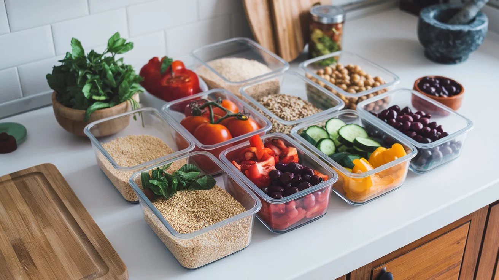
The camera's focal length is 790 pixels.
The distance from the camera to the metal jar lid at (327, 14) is 1.5 meters.
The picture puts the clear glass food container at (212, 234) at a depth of 1.1 meters.
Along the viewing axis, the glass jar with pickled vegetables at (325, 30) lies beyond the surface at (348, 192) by 0.3 meters.
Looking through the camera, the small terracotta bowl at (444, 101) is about 1.4 meters away.
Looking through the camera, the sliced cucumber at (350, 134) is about 1.3 meters away.
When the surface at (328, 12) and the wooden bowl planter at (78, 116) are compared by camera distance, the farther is the surface at (328, 12).
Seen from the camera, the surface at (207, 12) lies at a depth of 1.5 meters.
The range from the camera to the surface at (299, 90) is 1.5 meters.
